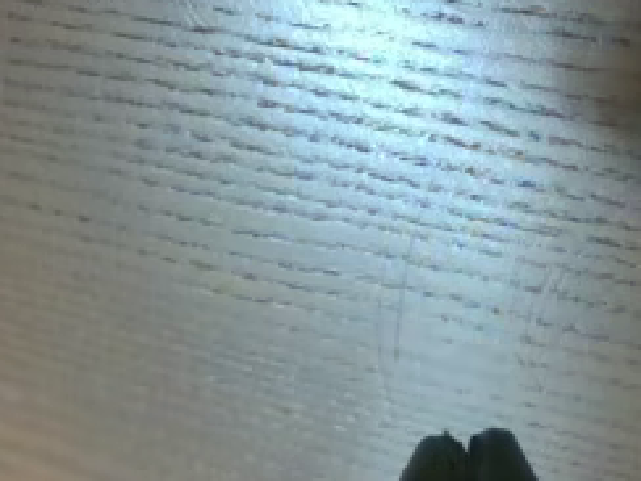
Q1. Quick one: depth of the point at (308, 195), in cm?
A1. Roughly 12.8 cm from the viewpoint.

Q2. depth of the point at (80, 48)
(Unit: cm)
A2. I'd say 12.6 cm.

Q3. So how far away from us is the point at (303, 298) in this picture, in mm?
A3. The camera is 144 mm from the point at (303, 298).

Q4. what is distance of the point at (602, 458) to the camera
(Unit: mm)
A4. Approximately 144 mm.

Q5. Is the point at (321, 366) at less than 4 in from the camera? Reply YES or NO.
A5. NO.

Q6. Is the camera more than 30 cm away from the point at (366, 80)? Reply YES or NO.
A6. NO.

